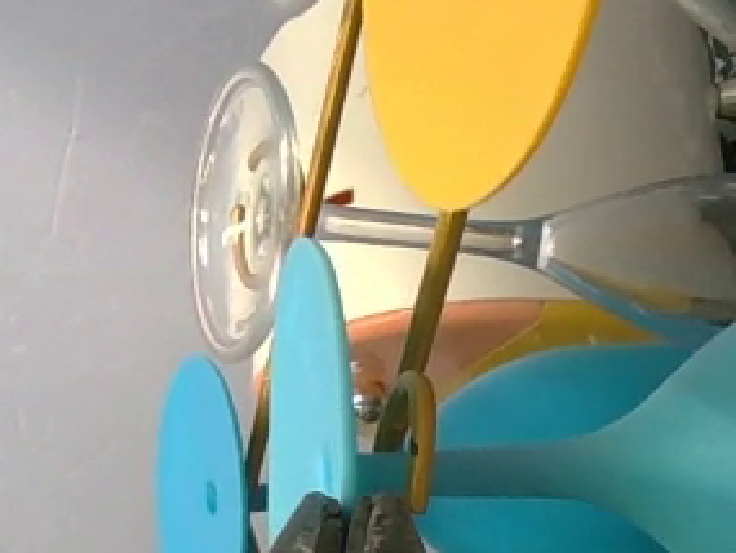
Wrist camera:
Can you tell how far the point at 241,251 is from the camera? Tell me briefly. -> The distance between the lens and the point at 241,251 is 0.262 m.
Can you tell how far the point at 716,474 is from the camera? Tell me briefly. -> The distance between the lens and the point at 716,474 is 0.161 m.
Can you tell how far the point at 711,220 is from the camera? Tell me briefly. -> The distance between the lens and the point at 711,220 is 0.311 m.
Can you tell how far the point at 290,223 is from the camera? Tell me briefly. -> The distance between the lens and the point at 290,223 is 0.254 m.
Can you tell how far the point at 171,350 is from the camera? Tell me briefly. -> The distance between the lens and the point at 171,350 is 0.742 m.
